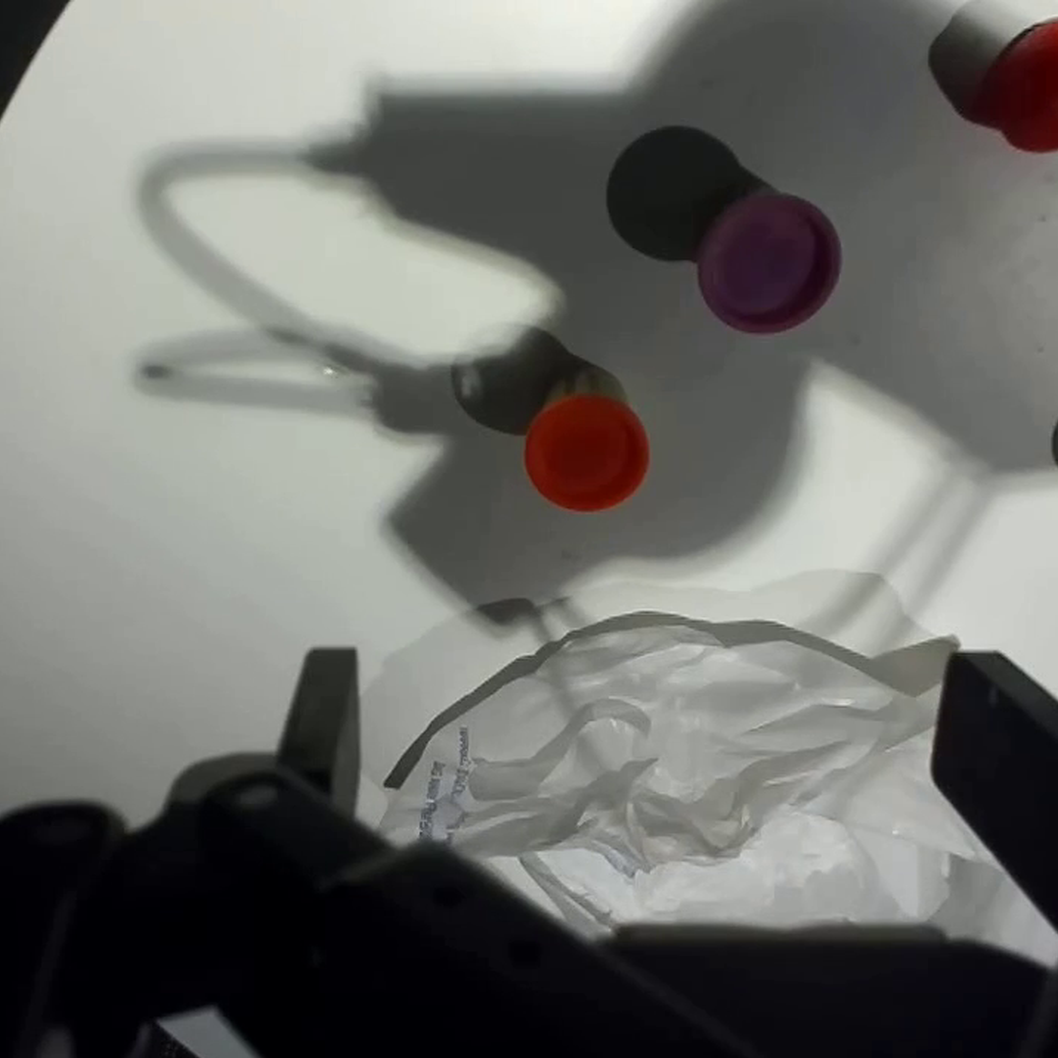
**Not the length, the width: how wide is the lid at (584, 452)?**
51 mm

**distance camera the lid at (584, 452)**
453 mm

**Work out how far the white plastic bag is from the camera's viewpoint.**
567 mm

